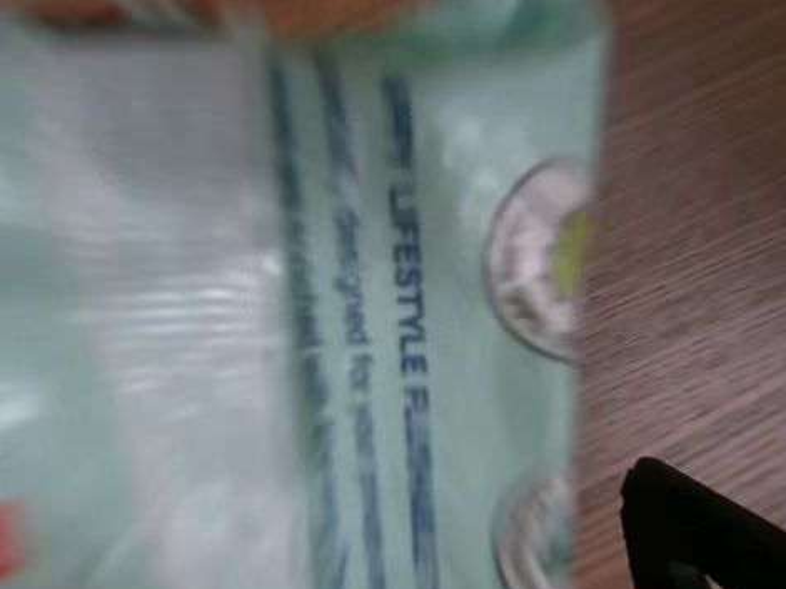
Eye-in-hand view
How far would my fingertips travel in a straight line to get to the pale green plastic packet at (436,140)?
[A] 13 millimeters [B] 25 millimeters [C] 93 millimeters [D] 48 millimeters
[C] 93 millimeters
